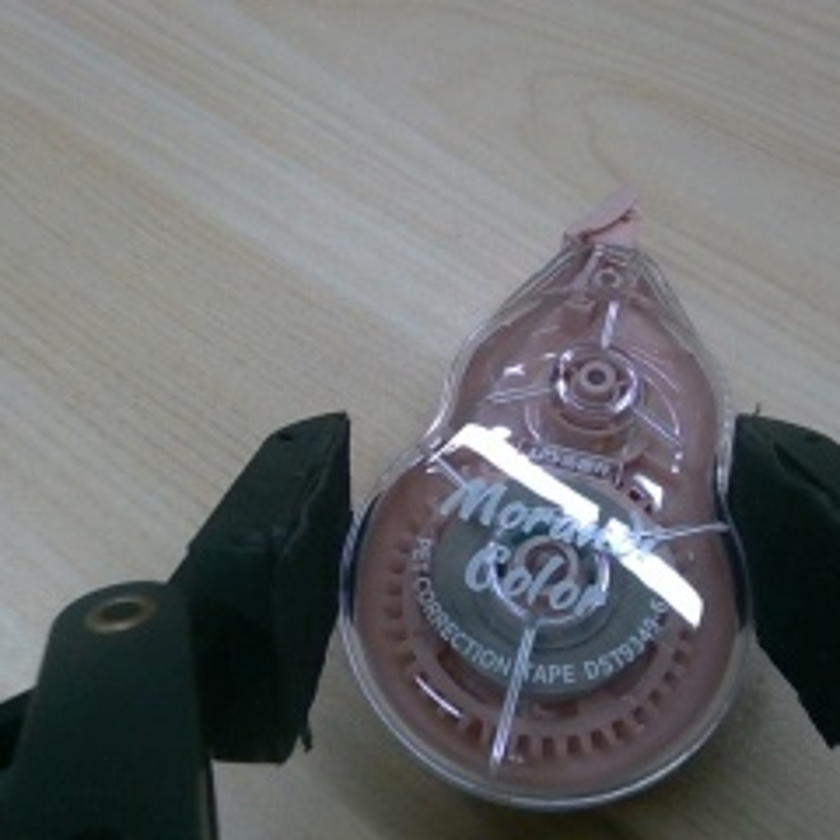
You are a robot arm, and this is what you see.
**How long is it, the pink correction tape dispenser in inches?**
2.4 inches

